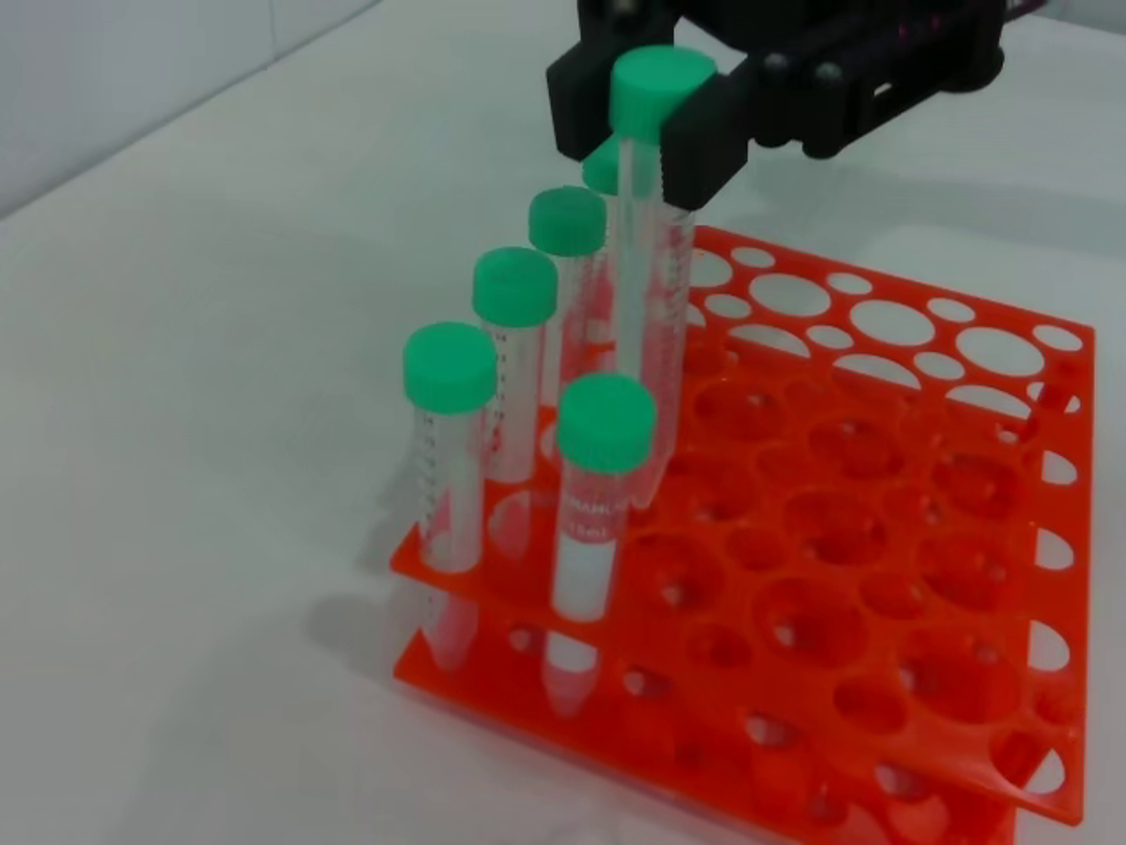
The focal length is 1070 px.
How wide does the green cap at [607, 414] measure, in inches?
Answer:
0.8 inches
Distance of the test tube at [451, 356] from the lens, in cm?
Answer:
23.2 centimeters
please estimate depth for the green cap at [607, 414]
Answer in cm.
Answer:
22.2 centimeters
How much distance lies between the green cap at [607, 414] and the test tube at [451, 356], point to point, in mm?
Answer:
37 millimeters
